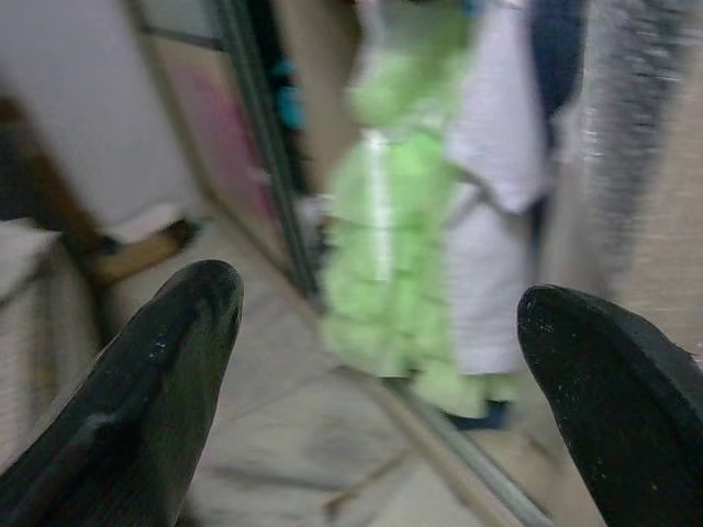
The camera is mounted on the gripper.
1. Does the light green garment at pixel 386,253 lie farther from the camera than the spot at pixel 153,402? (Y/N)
Y
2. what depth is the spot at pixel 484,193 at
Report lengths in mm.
478 millimeters
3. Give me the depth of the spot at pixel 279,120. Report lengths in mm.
937 millimeters
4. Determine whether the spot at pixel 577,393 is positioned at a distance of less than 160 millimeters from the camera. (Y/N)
Y
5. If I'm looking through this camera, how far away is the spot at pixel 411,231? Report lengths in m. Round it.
0.68 meters
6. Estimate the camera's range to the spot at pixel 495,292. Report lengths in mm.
542 millimeters
